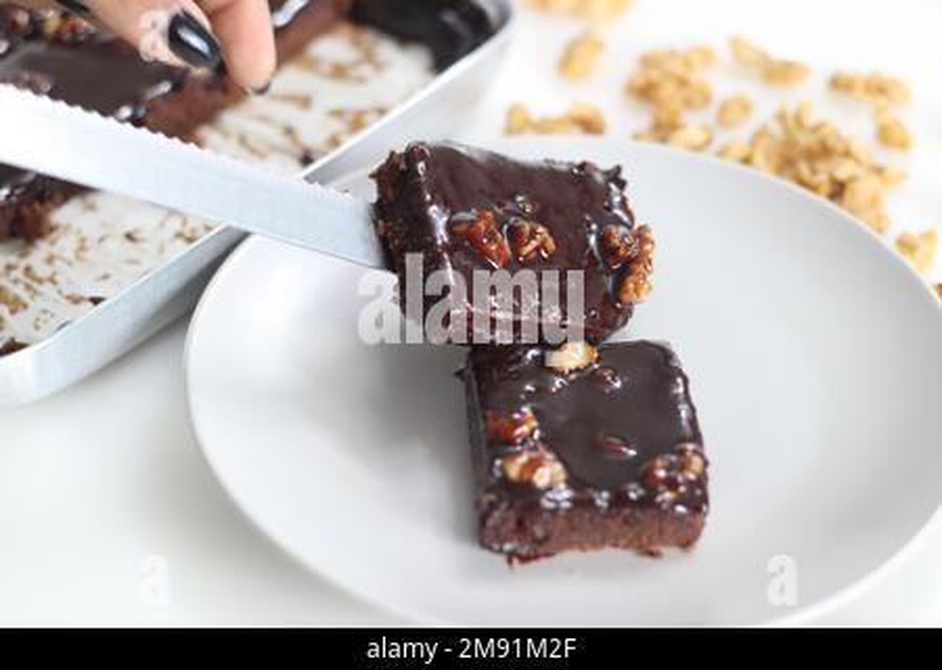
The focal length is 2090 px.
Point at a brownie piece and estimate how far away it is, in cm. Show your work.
Position in the image: (511, 239)
Edge pixels: (377, 204), (647, 279)
Size in pixels = √((647 − 377)² + (279 − 204)²) = 280 px
Physical size ≈ 6.0 cm
Distance = focal length × physical size ÷ size in pixels = 2090 × 6.0 ÷ 280 = 44.8 cm
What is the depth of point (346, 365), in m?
0.469
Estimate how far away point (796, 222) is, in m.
0.498
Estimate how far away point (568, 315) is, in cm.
44.4
